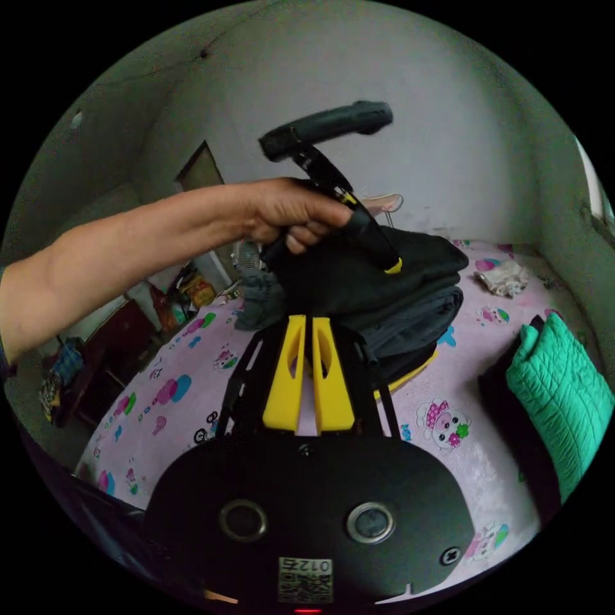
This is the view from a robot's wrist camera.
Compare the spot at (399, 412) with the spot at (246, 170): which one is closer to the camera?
the spot at (399, 412)

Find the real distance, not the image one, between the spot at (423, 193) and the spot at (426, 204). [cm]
about 7.0cm

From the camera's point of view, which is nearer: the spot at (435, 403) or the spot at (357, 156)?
the spot at (435, 403)

